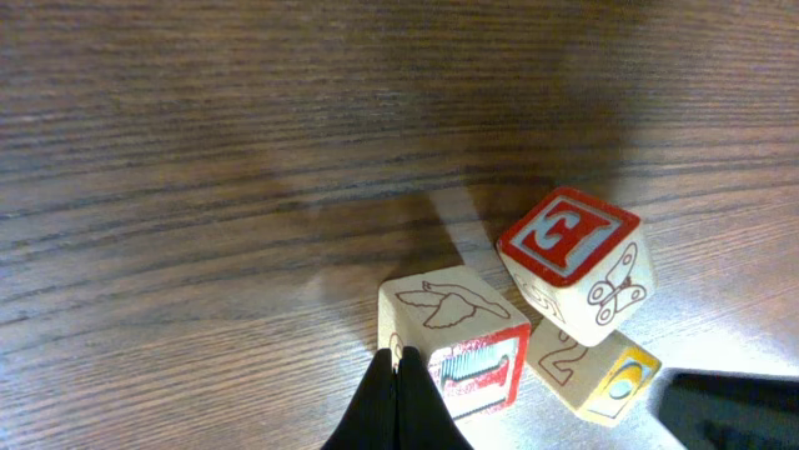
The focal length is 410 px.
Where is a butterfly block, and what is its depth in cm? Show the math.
Position in the image: (445, 314)
Opposite edges: (392, 280), (516, 392)
Size in the image = sqrt((516 - 392)^2 + (392 - 280)^2) = 167 px
Real size ≈ 4.5 cm
Distance from the camera = focal length * real size / size in the image = 410 * 4.5 / 167 = 11.0 cm
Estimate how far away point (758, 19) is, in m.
0.140
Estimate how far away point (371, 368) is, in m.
0.081
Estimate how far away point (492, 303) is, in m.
0.108
